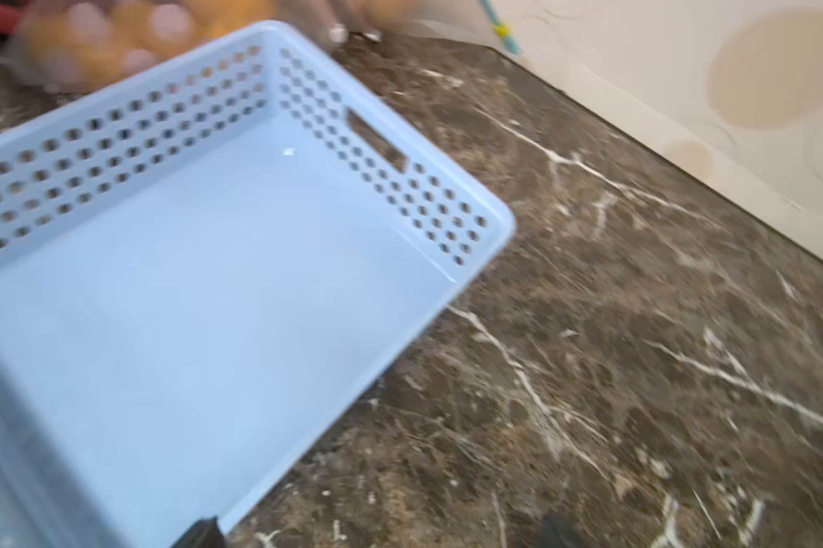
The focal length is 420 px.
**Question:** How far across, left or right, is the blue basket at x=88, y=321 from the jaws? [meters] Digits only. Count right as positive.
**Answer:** -0.200

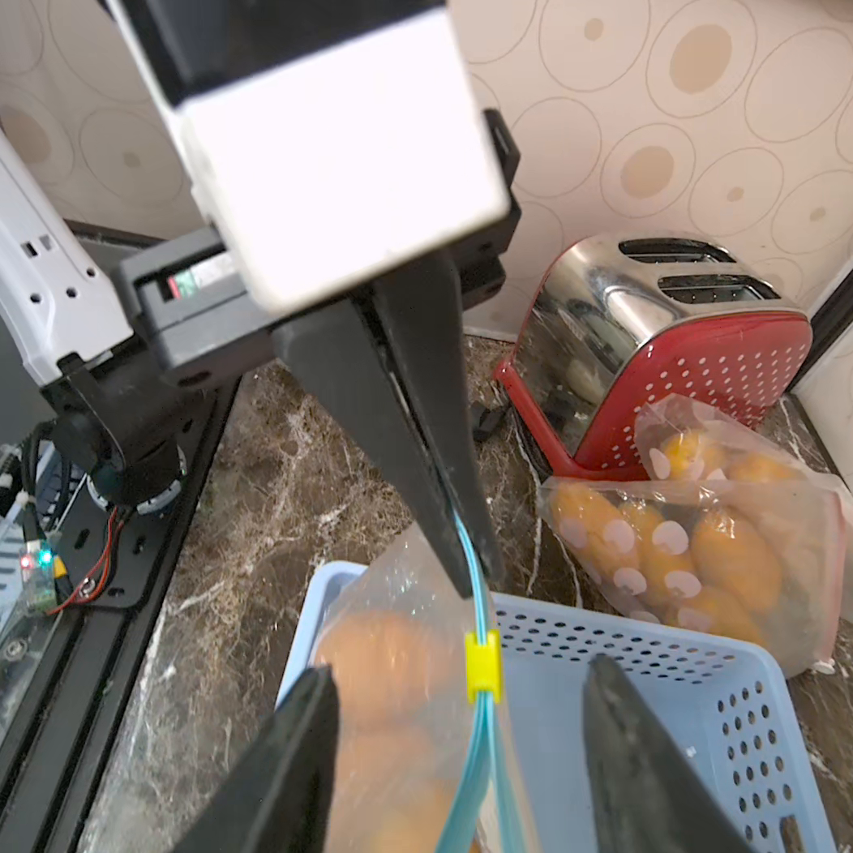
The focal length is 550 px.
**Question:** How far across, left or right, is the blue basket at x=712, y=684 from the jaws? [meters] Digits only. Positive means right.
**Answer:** 0.197

